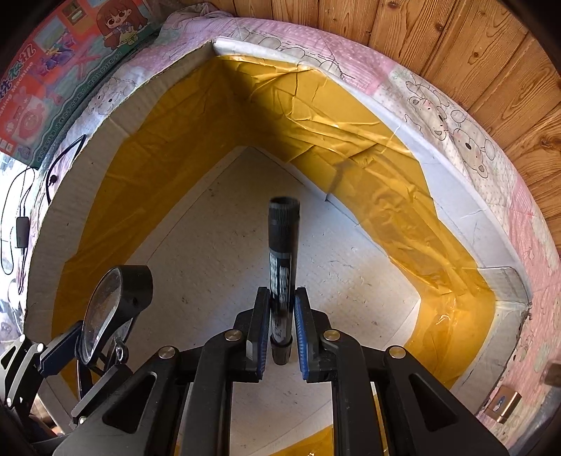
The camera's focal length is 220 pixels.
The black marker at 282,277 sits 92 millimeters from the camera.
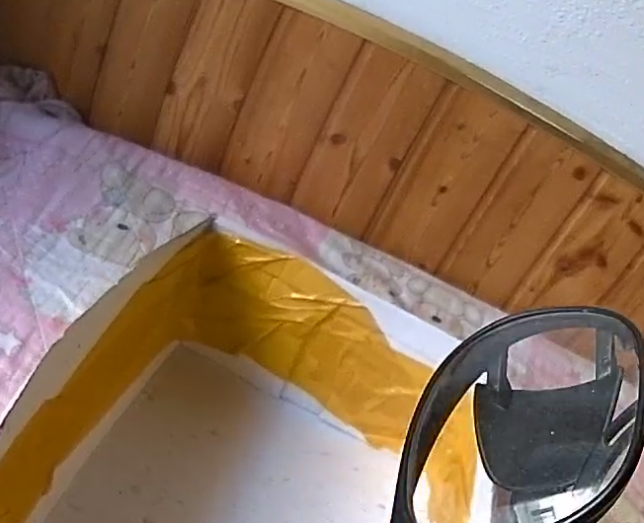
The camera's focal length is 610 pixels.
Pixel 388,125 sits 615 millimeters from the camera.
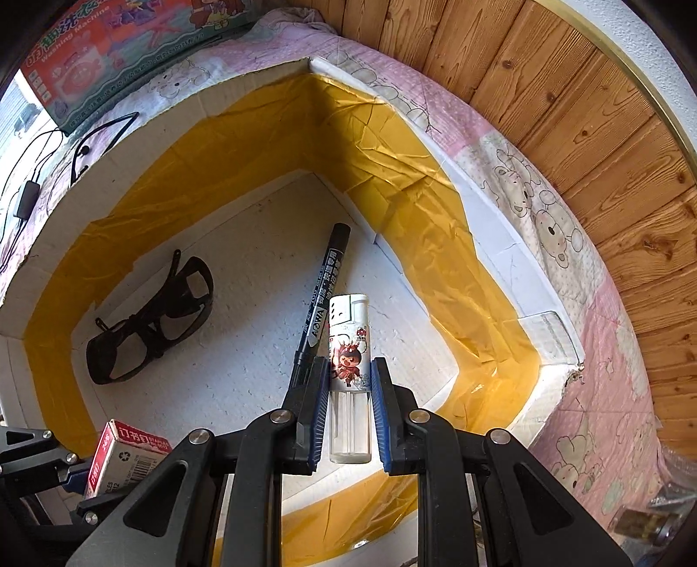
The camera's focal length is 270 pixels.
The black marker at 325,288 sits 188 millimeters from the camera.
